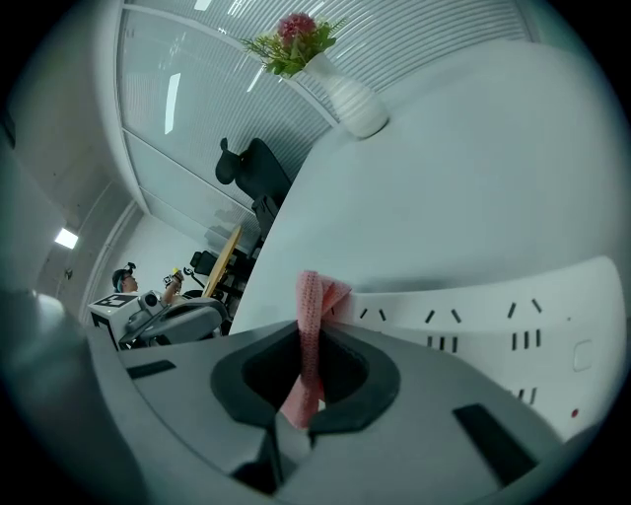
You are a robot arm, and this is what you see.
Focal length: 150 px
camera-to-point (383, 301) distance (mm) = 94
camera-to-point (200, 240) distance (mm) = 2617
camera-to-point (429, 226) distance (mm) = 115
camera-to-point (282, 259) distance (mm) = 307
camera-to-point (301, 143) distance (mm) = 767
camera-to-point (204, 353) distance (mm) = 51
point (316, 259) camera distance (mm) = 219
